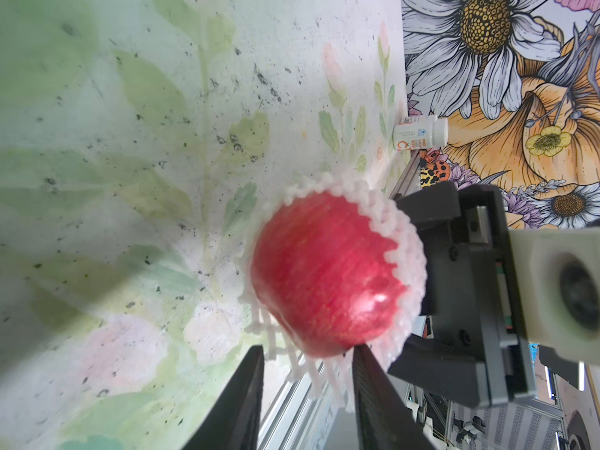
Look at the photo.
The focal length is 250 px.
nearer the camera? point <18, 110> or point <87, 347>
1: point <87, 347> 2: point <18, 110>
2

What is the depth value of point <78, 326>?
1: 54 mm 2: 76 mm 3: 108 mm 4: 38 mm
3

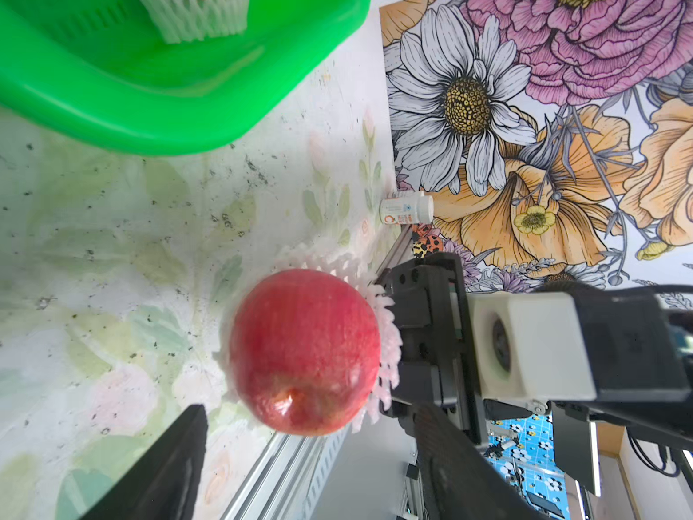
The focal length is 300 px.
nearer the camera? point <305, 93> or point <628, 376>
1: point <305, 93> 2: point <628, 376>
2

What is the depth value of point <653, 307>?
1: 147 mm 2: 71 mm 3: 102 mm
3

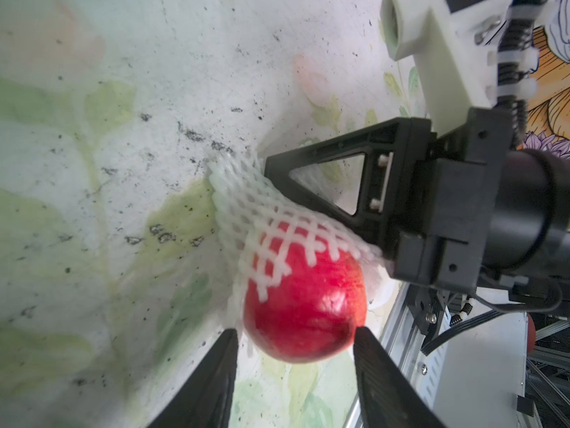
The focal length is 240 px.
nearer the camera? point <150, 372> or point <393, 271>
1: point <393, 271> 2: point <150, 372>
1

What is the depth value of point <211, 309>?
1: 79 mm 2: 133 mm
2

